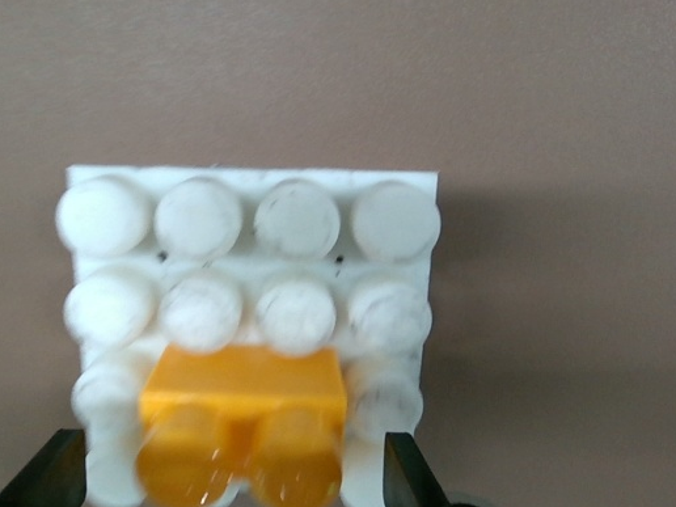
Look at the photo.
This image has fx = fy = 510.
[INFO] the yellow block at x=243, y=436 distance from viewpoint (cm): 14.9
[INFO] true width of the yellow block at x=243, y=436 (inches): 2.4
